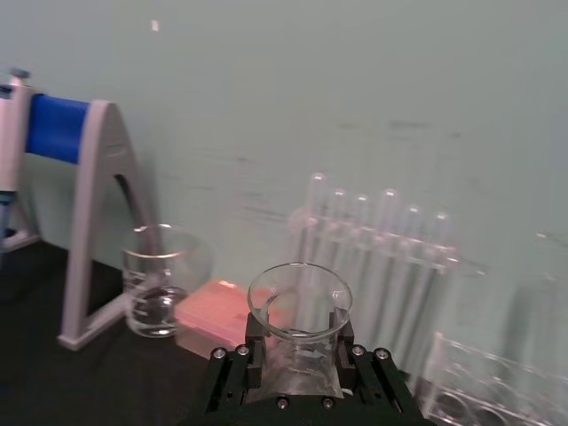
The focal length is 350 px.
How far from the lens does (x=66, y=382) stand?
358 mm

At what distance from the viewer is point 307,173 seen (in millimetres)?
396

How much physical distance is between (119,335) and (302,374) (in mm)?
361

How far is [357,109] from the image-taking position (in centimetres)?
35.3

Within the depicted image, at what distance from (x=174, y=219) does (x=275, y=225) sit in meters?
0.16

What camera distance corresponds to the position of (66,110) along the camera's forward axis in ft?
1.26

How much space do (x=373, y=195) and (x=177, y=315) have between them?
0.855 ft

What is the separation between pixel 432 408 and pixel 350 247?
0.581 feet

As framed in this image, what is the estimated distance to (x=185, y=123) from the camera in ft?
1.44

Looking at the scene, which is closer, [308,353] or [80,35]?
[308,353]

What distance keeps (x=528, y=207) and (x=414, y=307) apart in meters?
0.15

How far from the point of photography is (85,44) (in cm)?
46.3

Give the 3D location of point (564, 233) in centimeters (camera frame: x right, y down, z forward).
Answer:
(25.7, 1.9, 31.6)

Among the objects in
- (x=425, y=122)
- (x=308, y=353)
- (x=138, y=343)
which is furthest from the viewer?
(x=138, y=343)

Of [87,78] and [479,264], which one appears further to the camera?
[87,78]

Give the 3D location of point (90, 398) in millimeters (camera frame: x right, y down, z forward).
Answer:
(-190, 184, 344)

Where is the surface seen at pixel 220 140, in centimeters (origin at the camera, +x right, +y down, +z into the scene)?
(-7.5, -8.9, 42.7)

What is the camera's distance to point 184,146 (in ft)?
1.48

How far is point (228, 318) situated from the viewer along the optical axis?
40.2cm

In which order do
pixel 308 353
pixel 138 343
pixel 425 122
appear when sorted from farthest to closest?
pixel 138 343
pixel 425 122
pixel 308 353

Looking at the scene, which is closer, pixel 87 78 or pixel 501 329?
pixel 501 329

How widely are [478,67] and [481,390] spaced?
296 mm

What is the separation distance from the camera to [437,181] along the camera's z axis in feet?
1.13
